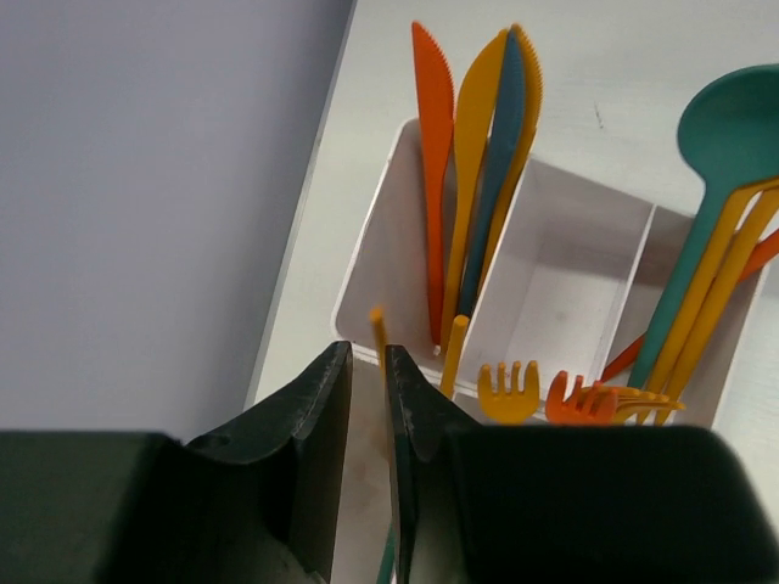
In the picture, does the orange chopstick-like stick at (763, 252) sit to the left or to the right of the jaws of the gripper?
[A] left [B] right
B
In the camera view, which horizontal direction from the gripper is the white box at (586, 256) in?
[A] left [B] right
B
The orange chopstick-like stick at (763, 252) stays put while the white box at (586, 256) is moved to it. Is that move closer to the camera or farther from the camera?
[A] farther [B] closer
B
